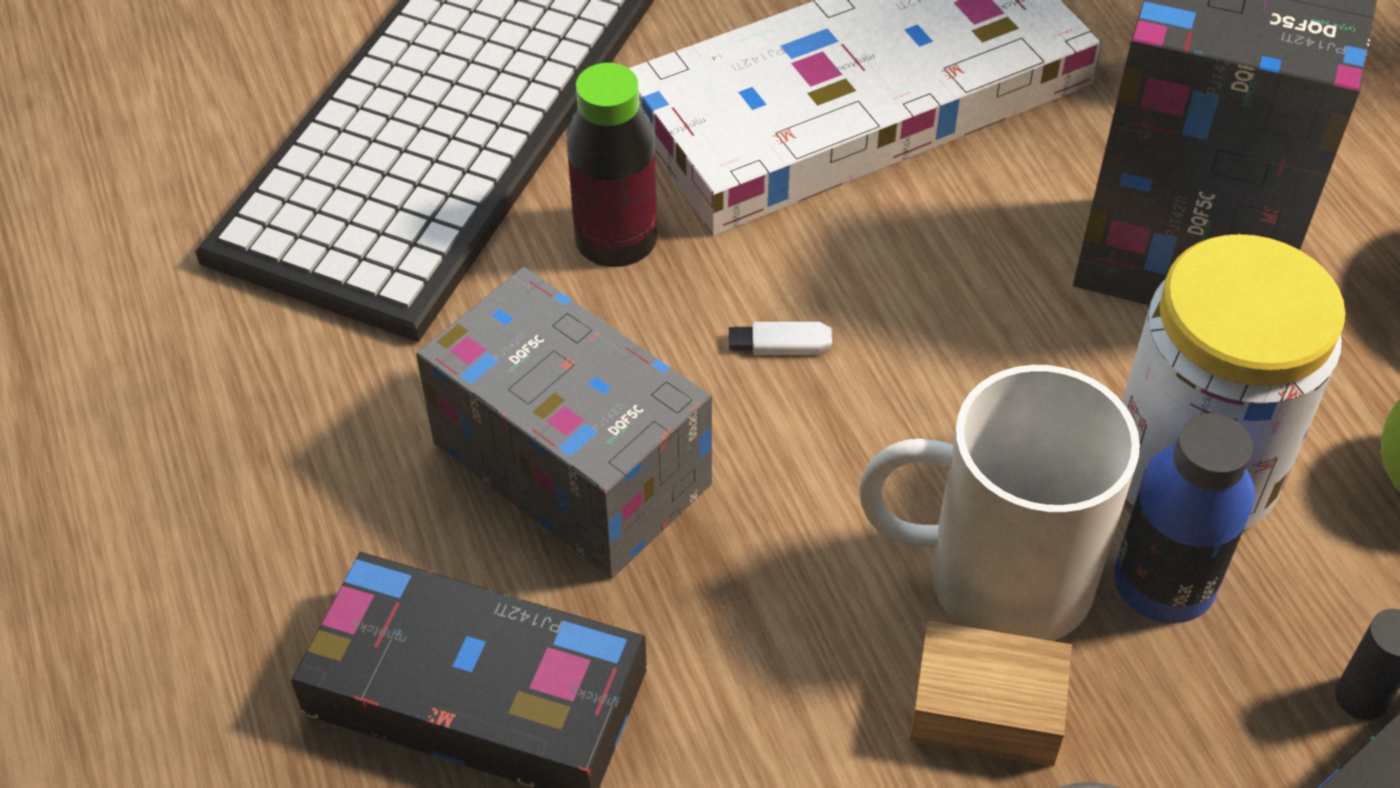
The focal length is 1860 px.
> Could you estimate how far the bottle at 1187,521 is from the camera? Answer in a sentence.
The camera is separated from the bottle at 1187,521 by 0.776 metres.
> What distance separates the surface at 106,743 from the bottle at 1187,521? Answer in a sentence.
The vector from the surface at 106,743 to the bottle at 1187,521 has a length of 0.470 metres.
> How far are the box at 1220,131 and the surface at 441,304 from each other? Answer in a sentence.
A string stretched from the box at 1220,131 to the surface at 441,304 would measure 0.388 metres.
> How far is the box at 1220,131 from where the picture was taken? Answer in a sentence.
The z-distance from the camera to the box at 1220,131 is 0.846 metres.
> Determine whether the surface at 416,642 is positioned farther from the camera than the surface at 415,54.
no
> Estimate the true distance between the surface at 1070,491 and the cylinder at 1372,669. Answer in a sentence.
In the real scene, the surface at 1070,491 and the cylinder at 1372,669 are separated by 0.148 metres, point to point.
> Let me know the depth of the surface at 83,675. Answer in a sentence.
The distance between the lens and the surface at 83,675 is 0.820 metres.
